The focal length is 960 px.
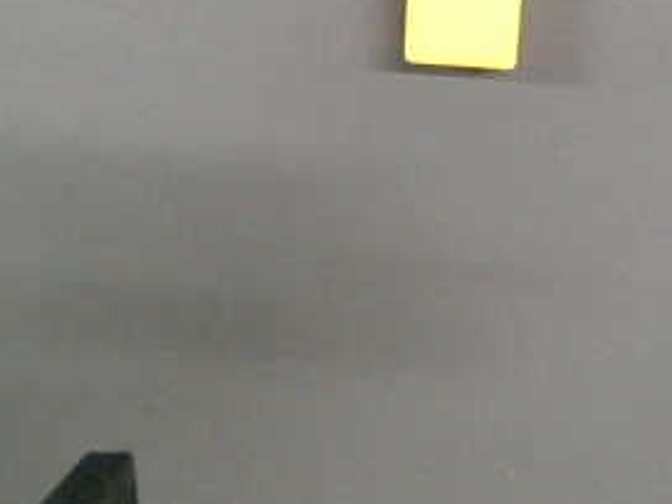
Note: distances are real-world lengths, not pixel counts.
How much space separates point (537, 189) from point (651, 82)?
79 millimetres

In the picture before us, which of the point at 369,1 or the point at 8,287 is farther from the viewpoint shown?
the point at 8,287

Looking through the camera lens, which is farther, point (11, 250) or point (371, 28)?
point (11, 250)

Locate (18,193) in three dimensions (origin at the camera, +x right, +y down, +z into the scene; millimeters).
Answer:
(-166, -32, 530)

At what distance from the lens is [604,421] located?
0.516 m

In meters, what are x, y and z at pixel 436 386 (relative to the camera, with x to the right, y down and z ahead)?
(0.055, 0.072, 0.526)

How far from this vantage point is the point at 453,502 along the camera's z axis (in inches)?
21.48

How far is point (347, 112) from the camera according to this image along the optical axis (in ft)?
1.598

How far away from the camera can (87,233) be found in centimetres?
53.1

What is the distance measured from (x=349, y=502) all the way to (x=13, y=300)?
0.706ft

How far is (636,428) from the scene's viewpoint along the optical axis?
51.5 cm

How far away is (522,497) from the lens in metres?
0.538

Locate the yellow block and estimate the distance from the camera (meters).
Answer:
(465, 8), 0.417 meters

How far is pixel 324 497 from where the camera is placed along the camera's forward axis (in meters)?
0.557

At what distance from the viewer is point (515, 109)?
47.2 centimetres

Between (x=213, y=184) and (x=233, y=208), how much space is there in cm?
1.6

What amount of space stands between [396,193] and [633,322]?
0.467 ft
